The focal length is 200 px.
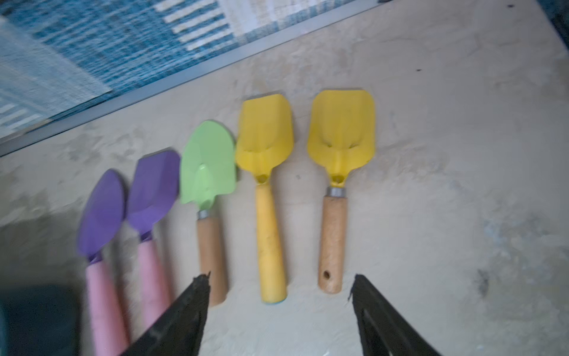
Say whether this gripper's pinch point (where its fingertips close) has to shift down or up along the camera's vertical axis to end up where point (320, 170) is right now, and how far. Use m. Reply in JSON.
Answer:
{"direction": "up", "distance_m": 0.057}

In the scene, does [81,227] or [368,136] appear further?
[81,227]

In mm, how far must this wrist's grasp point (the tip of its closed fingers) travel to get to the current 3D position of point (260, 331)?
141

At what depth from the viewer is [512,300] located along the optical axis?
16.5cm

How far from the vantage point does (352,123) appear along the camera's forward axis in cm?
19.5

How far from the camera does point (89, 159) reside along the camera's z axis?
11.16 inches

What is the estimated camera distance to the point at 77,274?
0.833ft

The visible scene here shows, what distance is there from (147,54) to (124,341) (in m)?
0.33

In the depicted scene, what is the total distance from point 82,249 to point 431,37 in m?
0.45

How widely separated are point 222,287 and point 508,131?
0.31 metres

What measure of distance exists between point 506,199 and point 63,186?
1.718ft

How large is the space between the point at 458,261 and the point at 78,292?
0.42m

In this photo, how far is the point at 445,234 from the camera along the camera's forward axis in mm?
182

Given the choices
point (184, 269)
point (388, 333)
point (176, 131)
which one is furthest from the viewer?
point (176, 131)

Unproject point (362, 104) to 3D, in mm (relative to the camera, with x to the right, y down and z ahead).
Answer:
(84, -69, 205)

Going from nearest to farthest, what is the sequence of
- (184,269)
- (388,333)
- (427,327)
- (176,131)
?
1. (388,333)
2. (427,327)
3. (184,269)
4. (176,131)

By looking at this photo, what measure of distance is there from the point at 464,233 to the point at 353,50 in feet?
0.68

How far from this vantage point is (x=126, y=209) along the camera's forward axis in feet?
0.80

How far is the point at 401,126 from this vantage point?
206 millimetres

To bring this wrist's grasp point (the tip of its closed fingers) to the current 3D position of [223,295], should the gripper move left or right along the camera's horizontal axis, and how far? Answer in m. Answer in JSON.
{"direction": "left", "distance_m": 0.058}

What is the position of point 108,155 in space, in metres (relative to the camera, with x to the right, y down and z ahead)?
(-0.241, -0.027, 0.277)

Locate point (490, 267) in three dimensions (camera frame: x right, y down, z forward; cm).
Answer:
(18.1, 7.3, 17.1)

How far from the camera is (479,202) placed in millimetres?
181

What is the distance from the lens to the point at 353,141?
0.19m

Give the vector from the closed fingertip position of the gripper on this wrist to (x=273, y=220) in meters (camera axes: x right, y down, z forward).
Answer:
(-0.008, -0.012, 0.095)

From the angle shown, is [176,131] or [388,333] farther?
[176,131]

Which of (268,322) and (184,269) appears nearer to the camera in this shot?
(268,322)
